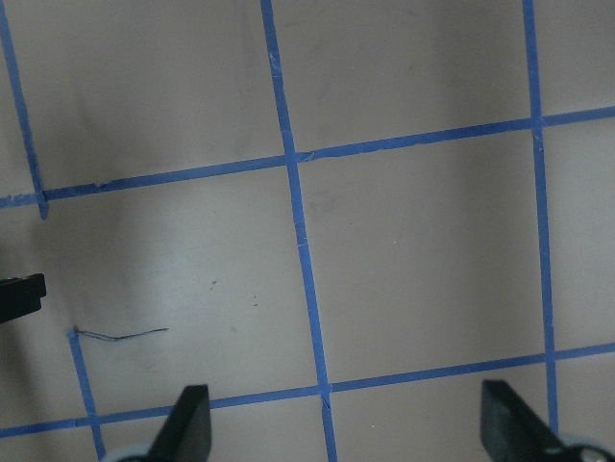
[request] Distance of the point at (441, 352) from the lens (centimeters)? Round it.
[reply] Around 46 cm.
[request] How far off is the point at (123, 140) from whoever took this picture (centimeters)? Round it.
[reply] Around 42 cm.
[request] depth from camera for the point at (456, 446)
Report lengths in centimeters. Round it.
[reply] Around 48 cm.
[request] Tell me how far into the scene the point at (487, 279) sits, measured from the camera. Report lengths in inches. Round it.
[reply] Around 18 in.
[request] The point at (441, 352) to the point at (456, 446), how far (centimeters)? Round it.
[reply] Around 11 cm.
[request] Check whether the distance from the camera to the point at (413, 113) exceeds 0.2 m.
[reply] Yes.
